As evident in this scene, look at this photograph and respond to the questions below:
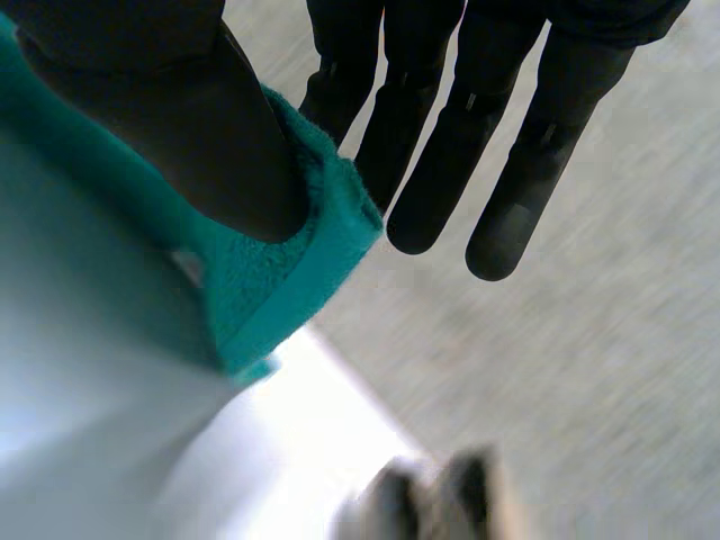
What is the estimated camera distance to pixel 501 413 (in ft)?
1.79

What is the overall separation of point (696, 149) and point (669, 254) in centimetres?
11.9

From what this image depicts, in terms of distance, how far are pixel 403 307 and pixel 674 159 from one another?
0.35 m

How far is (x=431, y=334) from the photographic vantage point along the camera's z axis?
1.826 ft

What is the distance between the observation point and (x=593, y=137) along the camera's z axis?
19.20 inches

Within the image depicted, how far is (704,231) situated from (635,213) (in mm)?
81

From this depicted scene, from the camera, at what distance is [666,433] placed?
1.682ft

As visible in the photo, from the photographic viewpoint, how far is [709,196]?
493 millimetres

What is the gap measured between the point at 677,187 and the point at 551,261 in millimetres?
157

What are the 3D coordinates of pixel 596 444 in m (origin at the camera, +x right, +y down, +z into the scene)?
(0.289, 0.215, 0.527)

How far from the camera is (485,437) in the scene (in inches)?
21.65

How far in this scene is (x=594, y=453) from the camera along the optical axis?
1.731ft

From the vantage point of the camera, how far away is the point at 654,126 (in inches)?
18.93

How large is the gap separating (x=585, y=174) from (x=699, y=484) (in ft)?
1.26

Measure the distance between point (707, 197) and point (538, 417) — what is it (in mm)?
317

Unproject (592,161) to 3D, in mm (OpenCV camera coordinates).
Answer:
(264, -117, 493)

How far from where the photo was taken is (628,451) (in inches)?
20.55

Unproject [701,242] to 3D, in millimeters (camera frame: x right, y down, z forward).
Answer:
(395, -27, 502)
